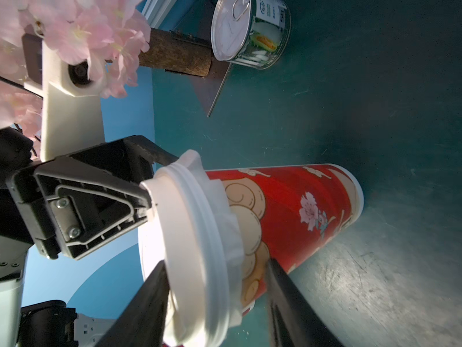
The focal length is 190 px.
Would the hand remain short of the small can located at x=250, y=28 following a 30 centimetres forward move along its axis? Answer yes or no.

no

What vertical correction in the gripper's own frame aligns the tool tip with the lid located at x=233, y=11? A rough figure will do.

Move 14 centimetres up.

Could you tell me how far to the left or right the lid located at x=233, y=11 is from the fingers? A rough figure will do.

Should be 2 centimetres right.

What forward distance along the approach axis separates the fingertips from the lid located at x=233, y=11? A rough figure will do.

21 centimetres forward.

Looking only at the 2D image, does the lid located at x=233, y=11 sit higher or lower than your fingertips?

The lid located at x=233, y=11 is higher in the 2D image.

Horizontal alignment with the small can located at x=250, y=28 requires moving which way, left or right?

For the small can located at x=250, y=28, it's right.

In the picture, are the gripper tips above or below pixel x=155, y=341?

The gripper tips appear above pixel x=155, y=341 in the picture.

